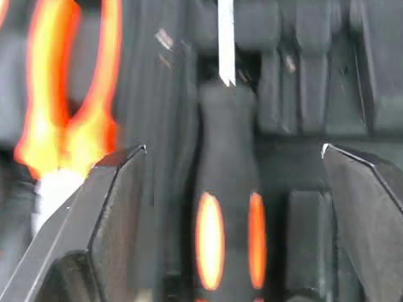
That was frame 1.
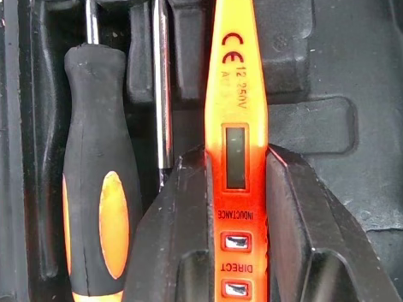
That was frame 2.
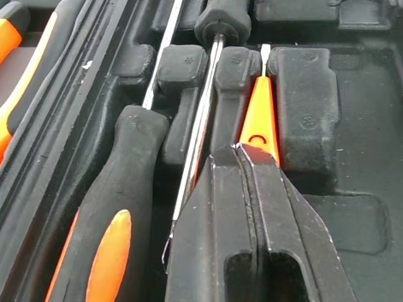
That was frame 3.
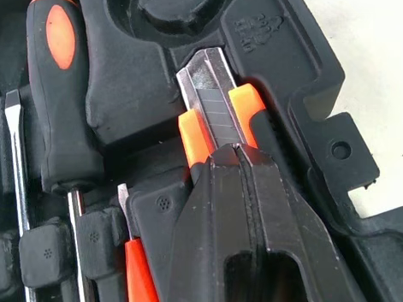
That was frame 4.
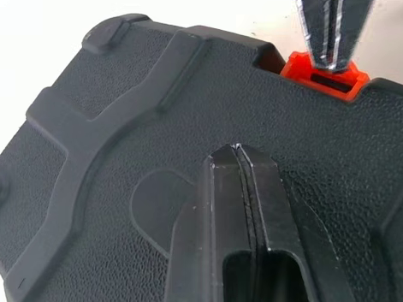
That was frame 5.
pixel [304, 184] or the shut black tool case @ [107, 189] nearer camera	Pixel [304, 184]
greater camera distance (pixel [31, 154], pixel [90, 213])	Pixel [31, 154]
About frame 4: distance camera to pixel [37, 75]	12.9 centimetres
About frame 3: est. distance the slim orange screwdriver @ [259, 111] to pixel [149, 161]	3.9 centimetres
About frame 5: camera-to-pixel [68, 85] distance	15.8 centimetres
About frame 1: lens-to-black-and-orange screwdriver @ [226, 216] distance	11.3 centimetres
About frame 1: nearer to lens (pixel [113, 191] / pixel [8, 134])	Pixel [113, 191]
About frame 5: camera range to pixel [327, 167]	9.2 centimetres
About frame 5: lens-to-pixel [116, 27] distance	15.9 centimetres
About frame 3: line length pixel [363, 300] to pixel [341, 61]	8.9 centimetres
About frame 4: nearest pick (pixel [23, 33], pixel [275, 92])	Pixel [275, 92]
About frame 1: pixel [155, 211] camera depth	11.8 centimetres
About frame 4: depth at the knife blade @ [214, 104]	10.8 centimetres
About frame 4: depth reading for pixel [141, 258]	10.4 centimetres
